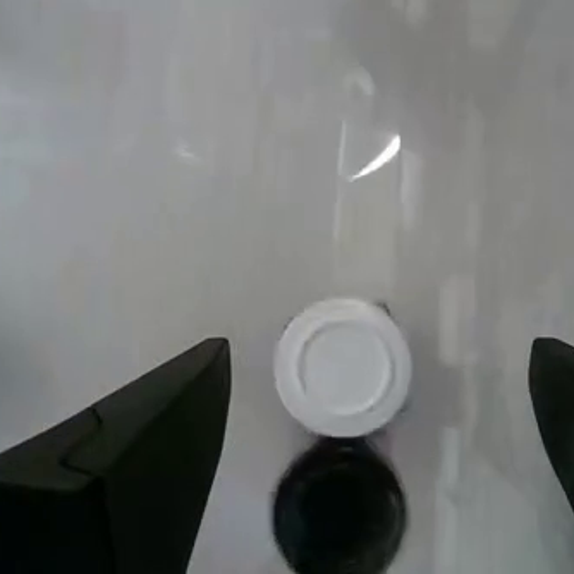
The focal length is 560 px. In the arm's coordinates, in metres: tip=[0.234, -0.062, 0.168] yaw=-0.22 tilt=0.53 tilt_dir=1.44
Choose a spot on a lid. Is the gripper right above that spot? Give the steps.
Lid: at (341, 358)
Where the gripper would land: (380, 367)
Error right in the picture ~ -0.013 m
Error up in the picture ~ 0.003 m
Picture right, in the arm's axes = (cos(yaw), sin(yaw)) = (cos(-0.22), sin(-0.22)) = (0.976, -0.218)
Picture up, in the arm's axes = (-sin(yaw), cos(yaw)) = (0.218, 0.976)
Move = error right * picture right + error up * picture up = -0.013 * (0.976, -0.218) + 0.003 * (0.218, 0.976) = (-0.012, 0.006) m
Target = tip + move = (0.234, -0.062) + (-0.012, 0.006) = (0.222, -0.056) m
Length of the move = sqrt((-0.012)**2 + 0.006**2) = 0.013 m
Lined up (within 0.02 m)? 0.013 < 0.02, so yes
